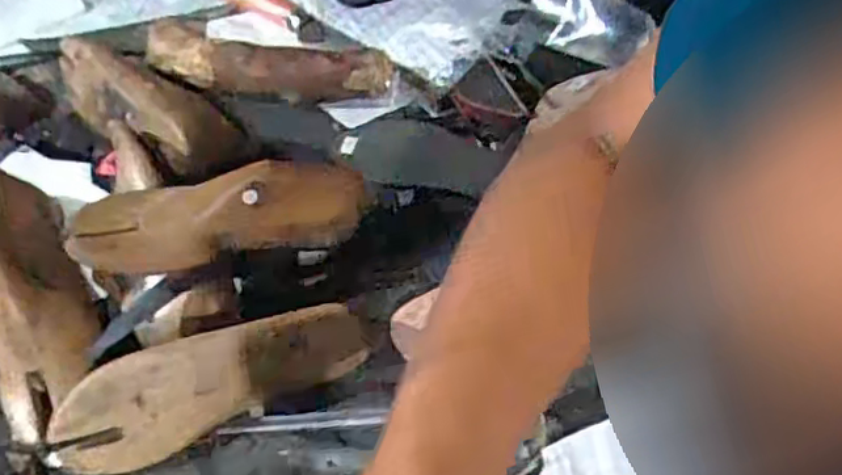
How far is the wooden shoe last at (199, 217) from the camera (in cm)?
65.2
